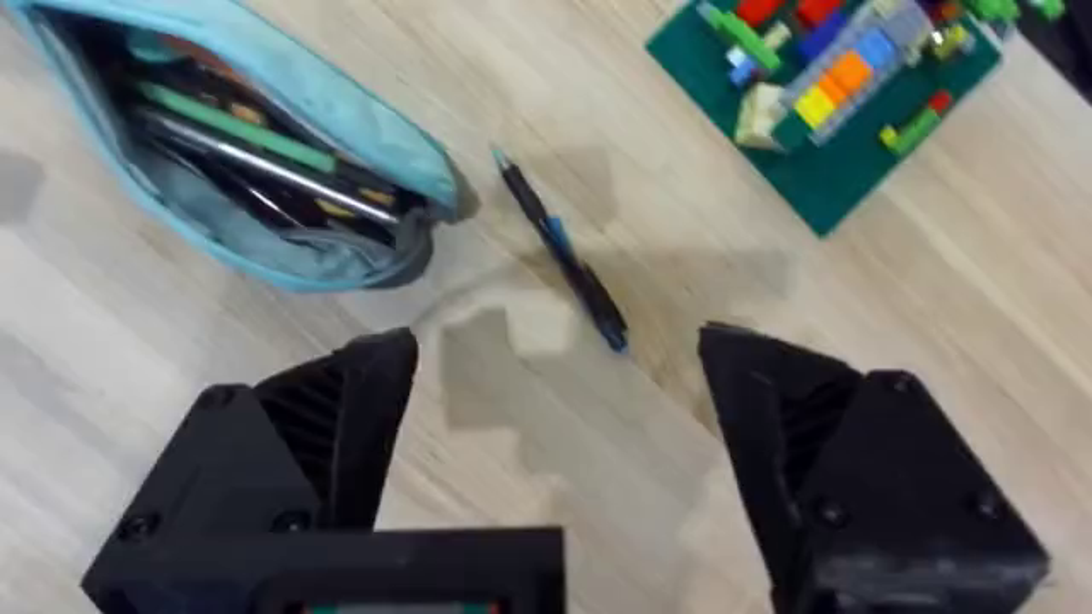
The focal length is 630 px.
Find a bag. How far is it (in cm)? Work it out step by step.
Pixel: (309, 261)
Edge pixels: (156, 215), (279, 33)
Apparent size = sqrt((279 - 156)^2 + (215 - 33)^2) = 220 px
Actual size: about 10.5 cm
Depth = focal length * actual size / apparent size = 630 * 10.5 / 220 = 30.1 cm
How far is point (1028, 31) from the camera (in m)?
0.39
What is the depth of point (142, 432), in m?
0.37
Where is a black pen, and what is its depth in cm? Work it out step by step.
Pixel: (582, 278)
Edge pixels: (501, 152), (626, 347)
Apparent size = sqrt((626 - 501)^2 + (347 - 152)^2) = 232 px
Actual size: about 13.8 cm
Depth = focal length * actual size / apparent size = 630 * 13.8 / 232 = 37.5 cm
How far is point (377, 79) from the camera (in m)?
0.37
